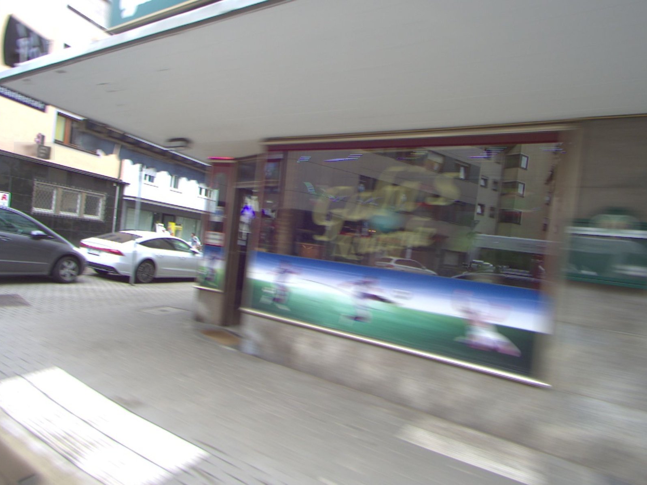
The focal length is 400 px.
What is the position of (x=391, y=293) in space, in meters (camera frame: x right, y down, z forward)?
(0.64, 0.47, 3.84)

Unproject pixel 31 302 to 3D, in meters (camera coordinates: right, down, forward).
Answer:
(-4.89, 0.96, 6.36)

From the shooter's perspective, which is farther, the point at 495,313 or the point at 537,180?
the point at 537,180

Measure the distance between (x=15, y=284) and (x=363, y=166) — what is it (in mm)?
7525

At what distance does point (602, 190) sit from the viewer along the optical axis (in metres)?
3.09

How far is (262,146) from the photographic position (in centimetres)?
471

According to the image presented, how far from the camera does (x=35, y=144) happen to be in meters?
16.7

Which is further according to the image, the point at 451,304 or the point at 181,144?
the point at 181,144

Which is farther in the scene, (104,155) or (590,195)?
(104,155)

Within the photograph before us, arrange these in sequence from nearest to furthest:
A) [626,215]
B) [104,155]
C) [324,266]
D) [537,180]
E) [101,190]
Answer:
[626,215]
[324,266]
[104,155]
[537,180]
[101,190]

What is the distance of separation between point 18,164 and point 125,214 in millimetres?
6312

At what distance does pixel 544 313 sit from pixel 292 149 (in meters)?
2.87

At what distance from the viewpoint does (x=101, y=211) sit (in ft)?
69.8

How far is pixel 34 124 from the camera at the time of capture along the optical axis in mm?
17477

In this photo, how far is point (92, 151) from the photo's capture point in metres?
6.13

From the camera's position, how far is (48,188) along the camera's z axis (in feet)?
60.2

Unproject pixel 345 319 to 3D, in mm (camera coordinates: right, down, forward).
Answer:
(215, 754, 4049)

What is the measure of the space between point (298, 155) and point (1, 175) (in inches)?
707

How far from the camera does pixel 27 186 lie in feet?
57.0

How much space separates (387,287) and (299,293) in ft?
3.32

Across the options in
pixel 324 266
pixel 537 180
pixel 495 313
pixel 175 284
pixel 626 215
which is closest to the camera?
pixel 626 215

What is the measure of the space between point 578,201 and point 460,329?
132 centimetres

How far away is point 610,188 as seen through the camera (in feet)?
10.1
